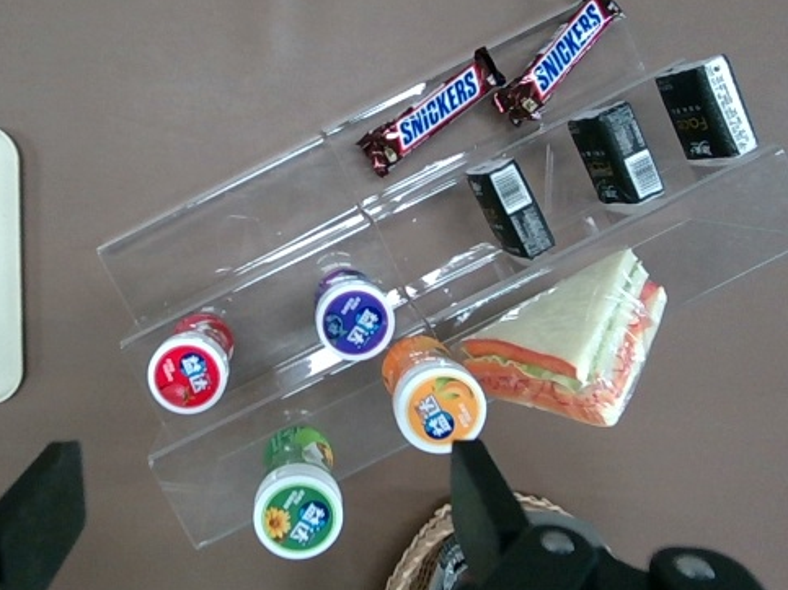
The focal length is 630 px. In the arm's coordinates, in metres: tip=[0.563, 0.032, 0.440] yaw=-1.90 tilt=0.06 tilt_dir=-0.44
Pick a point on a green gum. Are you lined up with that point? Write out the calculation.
Green gum: at (301, 507)
Spot straight below the gripper: (302, 254)
Offset right in the picture ≈ 0.000 m
Offset up in the picture ≈ -0.131 m
Picture right, in the arm's axes = (cos(yaw), sin(yaw)) = (cos(-1.90), sin(-1.90)) = (-0.323, -0.946)
Picture up, in the arm's axes = (-sin(yaw), cos(yaw)) = (0.946, -0.323)
Move = offset right × picture right + offset up × picture up = 0.000 × (-0.323, -0.946) + (-0.131) × (0.946, -0.323) = (-0.124, 0.042) m
Target = tip + move = (0.563, 0.032) + (-0.124, 0.042) = (0.439, 0.074) m
Distance to move = √((-0.124)² + 0.042²) = 0.131 m
Lined up (within 0.02 m)? 0.131 ≥ 0.02, so no
